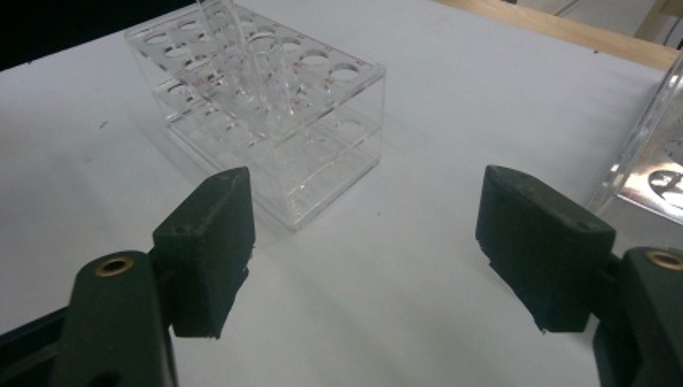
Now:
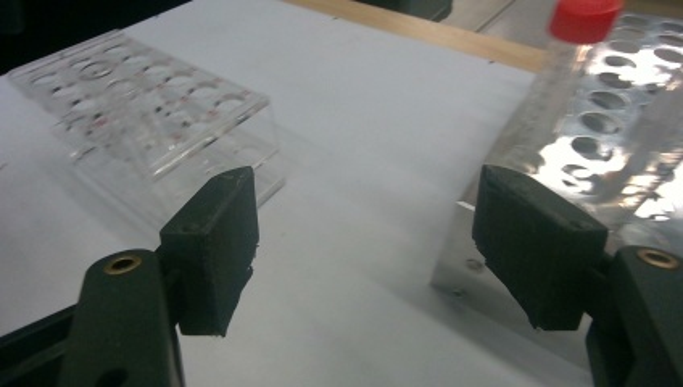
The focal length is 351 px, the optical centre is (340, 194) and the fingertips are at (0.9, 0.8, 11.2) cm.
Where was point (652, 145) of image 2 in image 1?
out of view
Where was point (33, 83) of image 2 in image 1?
[146, 42]
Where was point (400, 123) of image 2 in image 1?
[498, 110]
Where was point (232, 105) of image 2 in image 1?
[348, 75]
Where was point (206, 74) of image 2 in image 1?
[316, 42]
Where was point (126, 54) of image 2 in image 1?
[231, 18]
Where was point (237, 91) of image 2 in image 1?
[351, 60]
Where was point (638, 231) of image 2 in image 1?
out of view
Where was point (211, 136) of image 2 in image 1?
[327, 106]
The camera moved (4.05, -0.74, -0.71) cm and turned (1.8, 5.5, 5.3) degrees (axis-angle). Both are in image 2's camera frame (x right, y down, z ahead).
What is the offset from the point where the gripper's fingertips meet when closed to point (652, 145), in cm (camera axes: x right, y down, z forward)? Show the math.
Same point in image 1: out of view, so can't triangulate
Depth: about 16.3 cm
Right of the camera: about 14.7 cm
Down from the camera: about -2.3 cm
From the fingertips = (right, down, depth) - fingertips = (14.7, -2.3, 16.3) - (0.9, 0.8, 11.2) = (13.8, -3.1, 5.1) cm
Between the fingers? no
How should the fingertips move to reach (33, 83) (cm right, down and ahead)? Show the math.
Same point in image 1: (146, 42)
Lens distortion: small
Without the rotation = (146, 42) rotated by (-1.8, -5.5, -5.3) degrees = (89, 67)
Shift in x = 89 - 33 = 56 px
Pixels from centre = 89 - 340 = -251 px
Depth = (focal length * move right - pixels from centre * move ahead) / shift = (351 * 4.05 - (-251) * (-0.71)) / 56 = (1421.55 - 178.21) / 56 = 1243.34 / 56 = 22.2 cm
Right of the camera: about -19.7 cm
Down from the camera: about -7.1 cm
From the fingertips = (right, down, depth) - fingertips = (-19.7, -7.1, 22.2) - (0.9, 0.8, 11.2) = (-20.6, -7.9, 11.0) cm
Between the fingers? no
